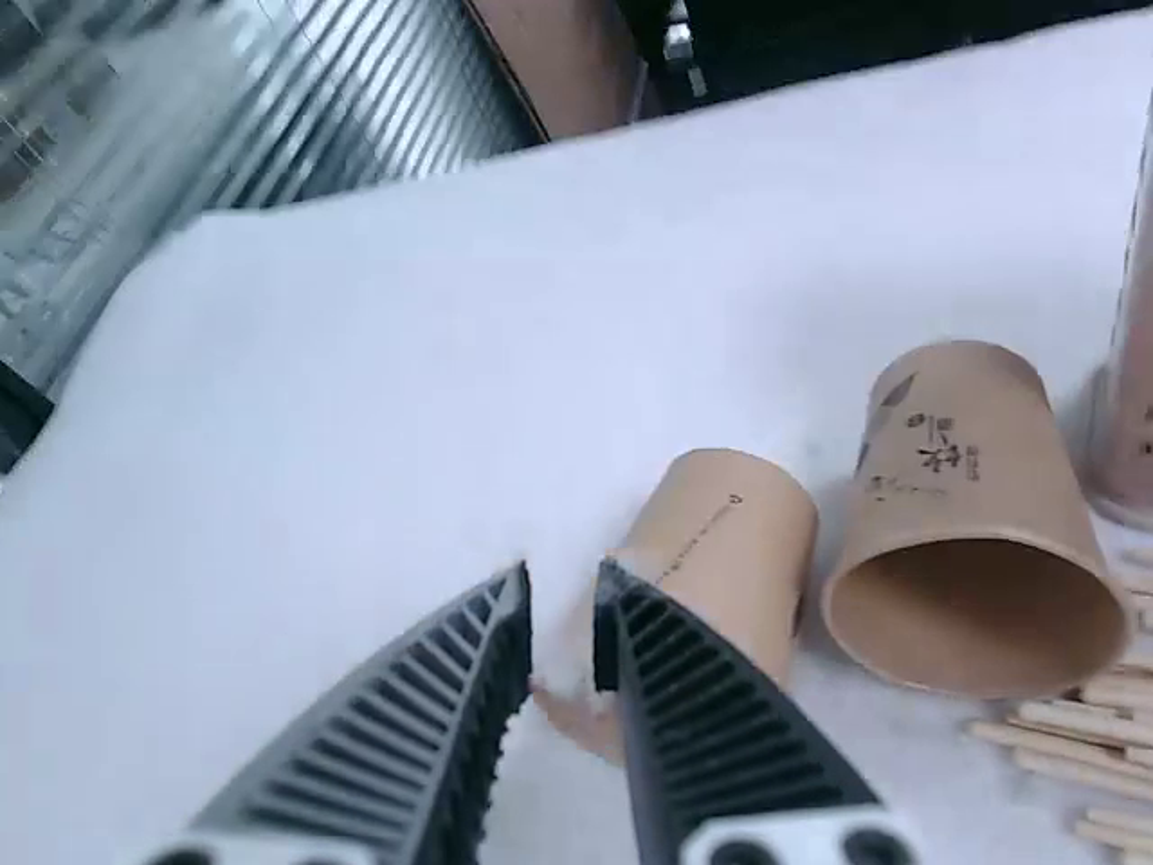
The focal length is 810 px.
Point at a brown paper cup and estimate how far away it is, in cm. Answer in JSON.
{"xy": [970, 586], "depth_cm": 23.4}
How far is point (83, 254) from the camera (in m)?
0.613
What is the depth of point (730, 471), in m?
0.240
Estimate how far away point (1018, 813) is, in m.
0.208
